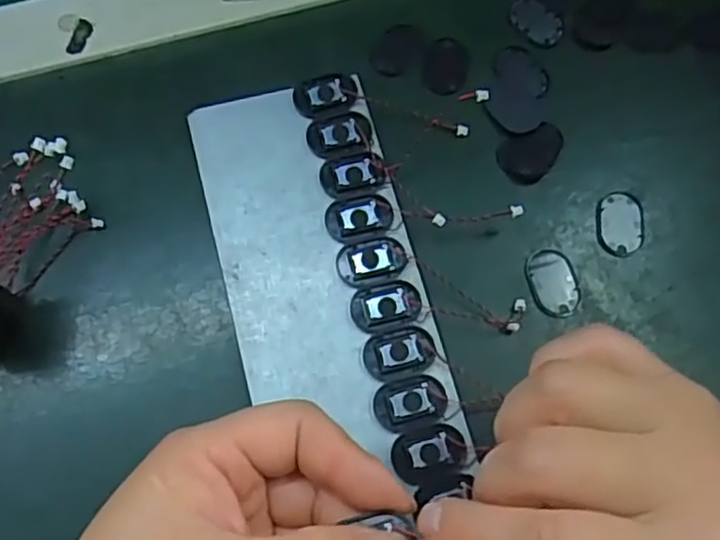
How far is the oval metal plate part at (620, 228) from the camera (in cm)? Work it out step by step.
Endpoints: (620, 191), (620, 257)
Physical size ≈ 2.8 cm
Size in the image = 257 - 191 = 66 px
Focal length ≈ 690 px
Distance from the camera = focal length * physical size / size in the image = 690 * 2.8 / 66 = 29.3 cm
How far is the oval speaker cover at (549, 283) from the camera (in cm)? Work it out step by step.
Endpoints: (552, 249), (552, 317)
Physical size ≈ 2.8 cm
Size in the image = 317 - 249 = 68 px
Distance from the camera = focal length * physical size / size in the image = 690 * 2.8 / 68 = 28.4 cm
